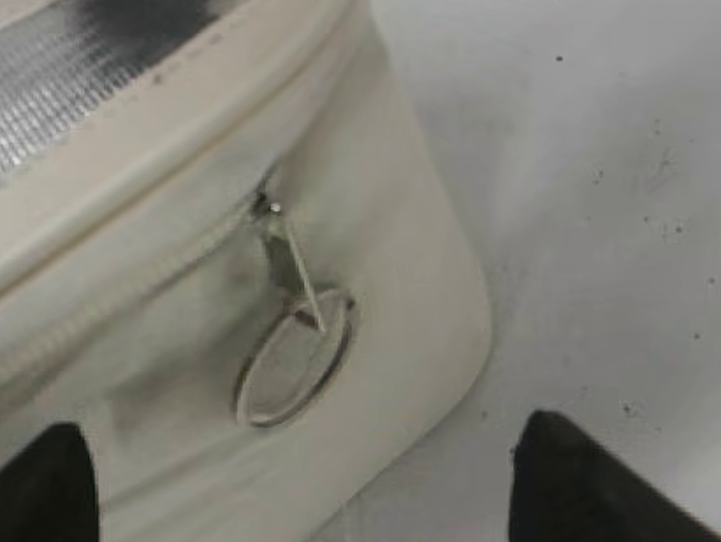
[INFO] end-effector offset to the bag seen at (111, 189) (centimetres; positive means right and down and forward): (-2.5, -4.1, 0.9)
